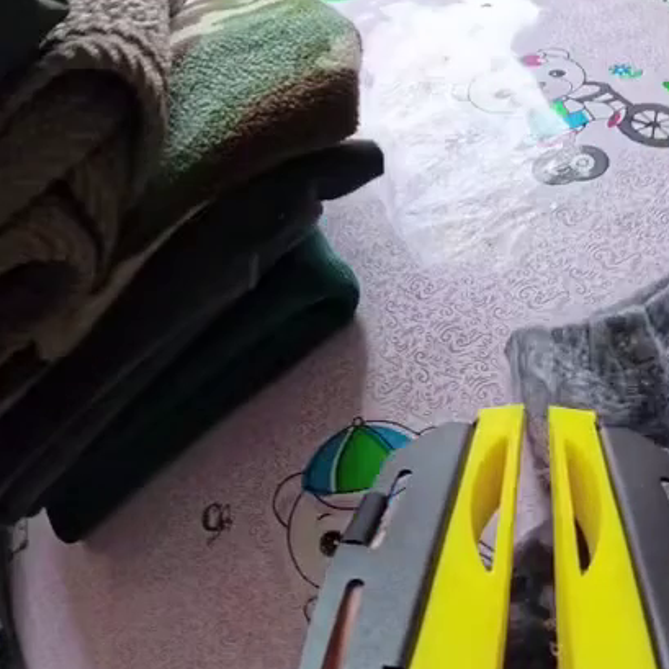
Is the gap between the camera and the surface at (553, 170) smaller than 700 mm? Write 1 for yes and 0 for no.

1

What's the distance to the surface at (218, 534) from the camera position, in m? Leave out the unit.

0.268

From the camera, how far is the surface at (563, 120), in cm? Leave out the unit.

30.0

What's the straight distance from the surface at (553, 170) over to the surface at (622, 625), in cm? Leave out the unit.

29.6

